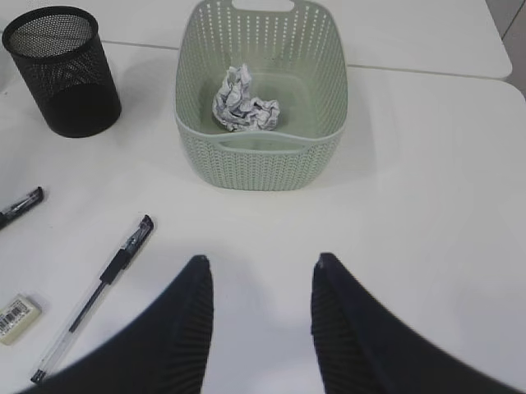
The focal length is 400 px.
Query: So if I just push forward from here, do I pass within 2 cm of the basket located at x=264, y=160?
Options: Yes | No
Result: No
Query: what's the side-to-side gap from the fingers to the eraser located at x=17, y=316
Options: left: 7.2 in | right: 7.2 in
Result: left: 7.2 in
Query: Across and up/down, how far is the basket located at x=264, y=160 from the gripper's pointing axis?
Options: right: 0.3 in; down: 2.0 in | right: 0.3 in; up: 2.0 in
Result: right: 0.3 in; down: 2.0 in
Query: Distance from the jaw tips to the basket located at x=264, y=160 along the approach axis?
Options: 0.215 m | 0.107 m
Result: 0.215 m
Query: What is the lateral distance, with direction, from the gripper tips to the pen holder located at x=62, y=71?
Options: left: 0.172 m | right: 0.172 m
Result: left: 0.172 m
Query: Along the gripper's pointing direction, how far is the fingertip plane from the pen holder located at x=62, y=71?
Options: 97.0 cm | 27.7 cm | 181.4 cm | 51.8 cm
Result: 27.7 cm
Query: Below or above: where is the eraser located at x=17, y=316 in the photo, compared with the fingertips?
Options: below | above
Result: below
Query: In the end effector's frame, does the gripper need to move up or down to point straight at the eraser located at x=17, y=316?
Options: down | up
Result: down
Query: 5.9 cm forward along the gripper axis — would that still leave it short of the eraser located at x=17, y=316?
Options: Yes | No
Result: Yes
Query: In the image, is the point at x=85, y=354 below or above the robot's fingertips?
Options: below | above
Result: below
